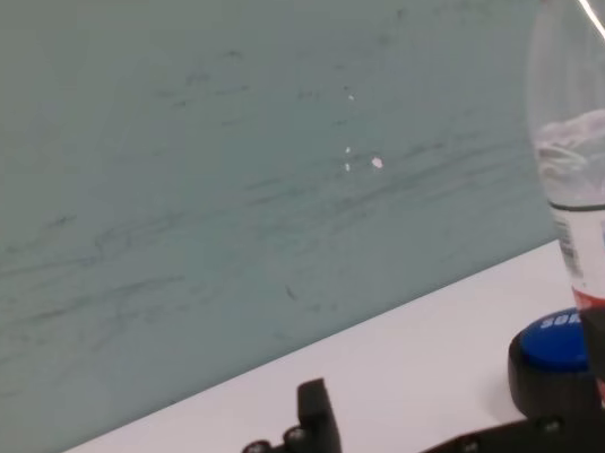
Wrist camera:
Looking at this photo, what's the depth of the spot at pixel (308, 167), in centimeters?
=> around 54.5 centimeters
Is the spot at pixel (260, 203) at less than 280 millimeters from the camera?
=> no
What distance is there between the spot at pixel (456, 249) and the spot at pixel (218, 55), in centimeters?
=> around 25.9 centimeters
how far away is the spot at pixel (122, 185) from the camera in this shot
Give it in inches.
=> around 19.8 inches
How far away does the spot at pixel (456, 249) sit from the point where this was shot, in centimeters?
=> around 59.4 centimeters
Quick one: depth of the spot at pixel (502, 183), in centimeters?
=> around 60.2 centimeters
